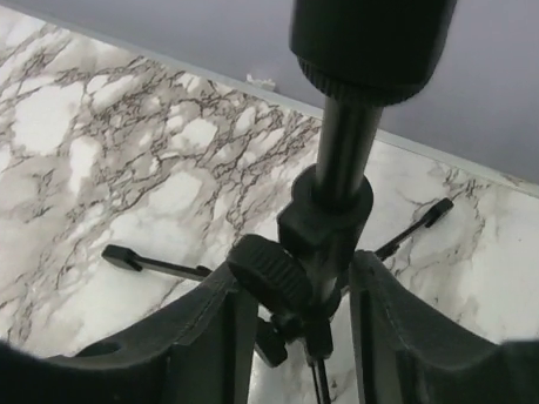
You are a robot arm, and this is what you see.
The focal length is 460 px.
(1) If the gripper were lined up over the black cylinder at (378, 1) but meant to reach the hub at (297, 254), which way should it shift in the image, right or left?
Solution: Left
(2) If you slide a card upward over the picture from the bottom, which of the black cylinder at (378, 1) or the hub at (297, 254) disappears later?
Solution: The black cylinder
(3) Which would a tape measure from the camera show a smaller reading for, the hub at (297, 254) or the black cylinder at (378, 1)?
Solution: The black cylinder
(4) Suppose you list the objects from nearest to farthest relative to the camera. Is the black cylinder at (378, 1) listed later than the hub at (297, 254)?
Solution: No
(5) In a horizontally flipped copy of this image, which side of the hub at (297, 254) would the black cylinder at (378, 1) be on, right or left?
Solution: Left
